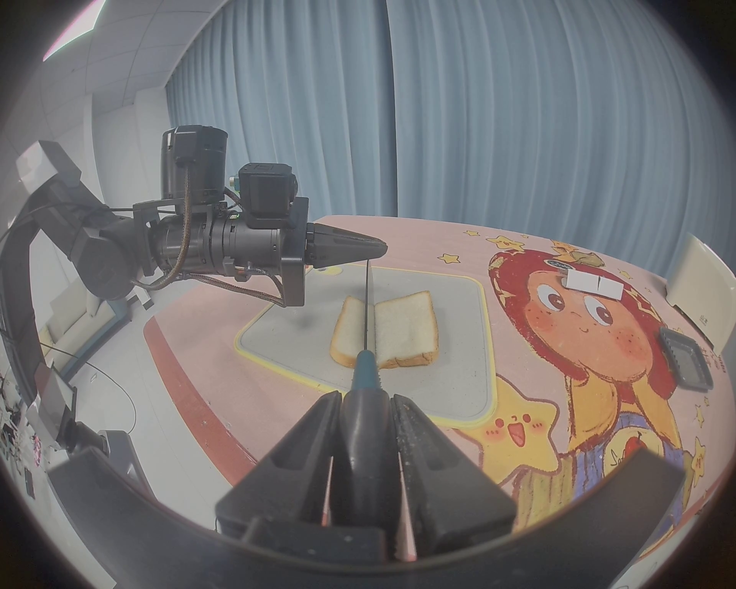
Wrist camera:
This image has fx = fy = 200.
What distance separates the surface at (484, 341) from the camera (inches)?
6.6 inches, roughly.
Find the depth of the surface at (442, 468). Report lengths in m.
0.045 meters from the camera.
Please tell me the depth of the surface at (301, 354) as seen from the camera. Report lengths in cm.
Maybe 17.2 centimeters.
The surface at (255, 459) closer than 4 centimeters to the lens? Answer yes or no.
no
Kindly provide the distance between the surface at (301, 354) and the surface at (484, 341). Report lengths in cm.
Around 17.0 centimeters.
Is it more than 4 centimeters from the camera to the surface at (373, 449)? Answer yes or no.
yes
